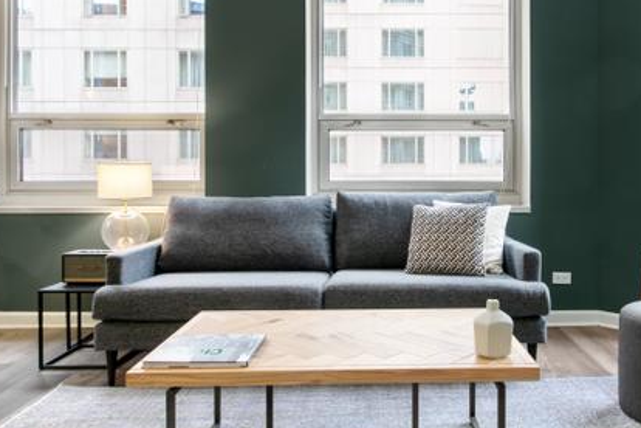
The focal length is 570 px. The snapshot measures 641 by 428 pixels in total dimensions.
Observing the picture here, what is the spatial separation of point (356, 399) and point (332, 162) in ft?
6.45

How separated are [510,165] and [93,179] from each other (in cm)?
302

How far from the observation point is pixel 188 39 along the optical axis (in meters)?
4.22

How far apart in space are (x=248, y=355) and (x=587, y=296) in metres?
2.88

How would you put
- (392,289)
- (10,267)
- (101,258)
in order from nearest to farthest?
(392,289)
(101,258)
(10,267)

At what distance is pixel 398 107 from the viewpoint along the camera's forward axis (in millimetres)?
4061

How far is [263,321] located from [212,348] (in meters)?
0.41

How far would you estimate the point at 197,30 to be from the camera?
4214 mm

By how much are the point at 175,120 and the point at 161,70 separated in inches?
14.8

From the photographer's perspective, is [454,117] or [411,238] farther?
[454,117]

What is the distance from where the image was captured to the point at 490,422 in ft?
7.49

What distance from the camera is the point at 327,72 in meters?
4.13

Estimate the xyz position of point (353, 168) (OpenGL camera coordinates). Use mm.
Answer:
(258, 340, -4145)

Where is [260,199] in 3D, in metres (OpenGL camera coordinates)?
(-0.36, 0.10, -3.64)

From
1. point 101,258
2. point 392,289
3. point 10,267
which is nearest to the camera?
point 392,289

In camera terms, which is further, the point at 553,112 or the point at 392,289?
the point at 553,112

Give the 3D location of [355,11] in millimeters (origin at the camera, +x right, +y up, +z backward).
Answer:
(264, 1490, -4080)

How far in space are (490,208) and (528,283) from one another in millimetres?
592

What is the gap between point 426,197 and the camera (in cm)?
354

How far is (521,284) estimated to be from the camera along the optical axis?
2.79m

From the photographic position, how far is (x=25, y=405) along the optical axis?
280 cm

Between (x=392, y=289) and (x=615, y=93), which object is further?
(x=615, y=93)

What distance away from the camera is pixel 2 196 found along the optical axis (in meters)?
4.39
